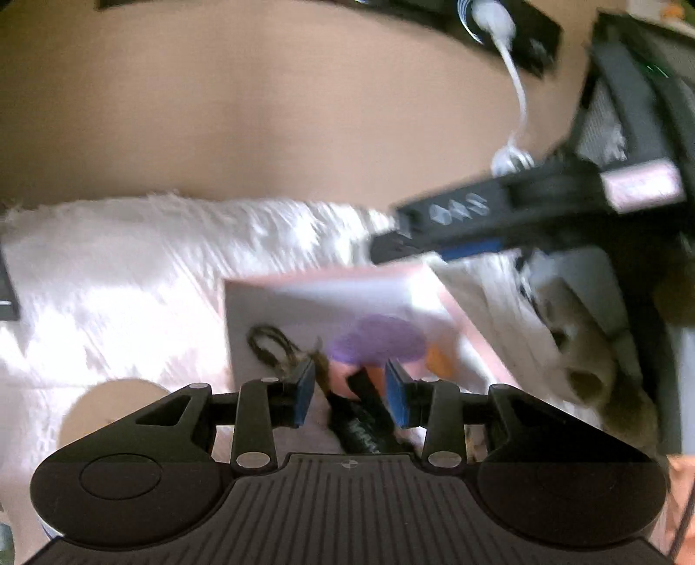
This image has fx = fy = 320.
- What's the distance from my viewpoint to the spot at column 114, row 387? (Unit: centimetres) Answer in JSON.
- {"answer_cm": 22.3}
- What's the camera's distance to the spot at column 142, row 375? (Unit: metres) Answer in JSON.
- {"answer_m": 0.249}
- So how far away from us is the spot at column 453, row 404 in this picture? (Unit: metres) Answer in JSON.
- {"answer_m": 0.084}
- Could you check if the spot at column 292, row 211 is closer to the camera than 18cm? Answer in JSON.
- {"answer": false}
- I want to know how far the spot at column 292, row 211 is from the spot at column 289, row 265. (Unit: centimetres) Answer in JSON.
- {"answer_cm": 6.1}
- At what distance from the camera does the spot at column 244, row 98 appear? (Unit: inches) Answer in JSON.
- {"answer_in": 10.1}
